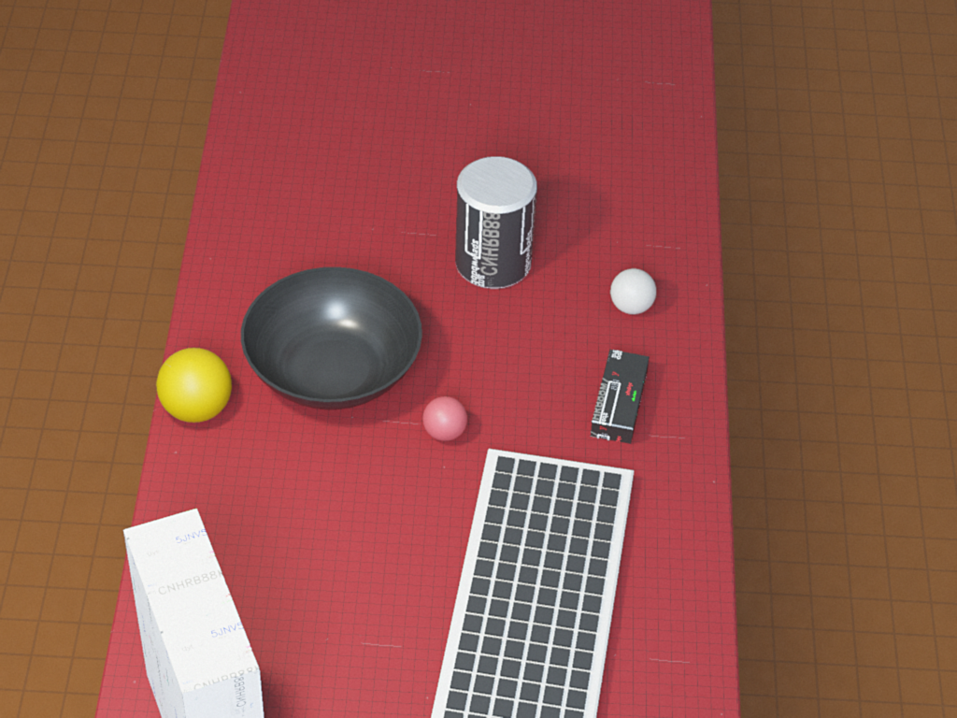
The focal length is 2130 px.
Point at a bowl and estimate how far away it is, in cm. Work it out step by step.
Position in the image: (331, 337)
Endpoints: (241, 344), (420, 332)
Span in the image = sqrt((420 - 241)^2 + (344 - 332)^2) = 179 px
Actual span ≈ 16.3 cm
Distance from the camera = focal length * actual span / span in the image = 2130 * 16.3 / 179 = 194.0 cm
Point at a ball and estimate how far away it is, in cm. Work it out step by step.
Position in the image: (193, 385)
Endpoints: (157, 385), (231, 385)
Span in the image = 231 - 157 = 74 px
Actual span ≈ 6.5 cm
Distance from the camera = focal length * actual span / span in the image = 2130 * 6.5 / 74 = 187.1 cm
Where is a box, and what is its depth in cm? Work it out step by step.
Position in the image: (620, 396)
Endpoints: (599, 391), (640, 401)
Span in the image = sqrt((640 - 599)^2 + (401 - 391)^2) = 42 px
Actual span ≈ 3.8 cm
Distance from the camera = focal length * actual span / span in the image = 2130 * 3.8 / 42 = 192.7 cm
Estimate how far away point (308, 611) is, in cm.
179.1
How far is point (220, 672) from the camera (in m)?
1.51
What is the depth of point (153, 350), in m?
2.80
